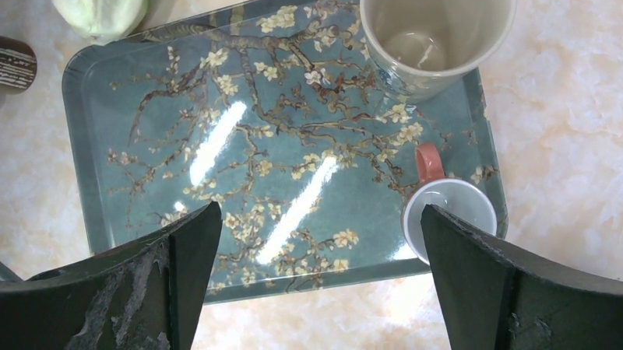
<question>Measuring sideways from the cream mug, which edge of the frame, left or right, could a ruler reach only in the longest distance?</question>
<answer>left</answer>
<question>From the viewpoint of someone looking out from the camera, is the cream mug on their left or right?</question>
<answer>right</answer>
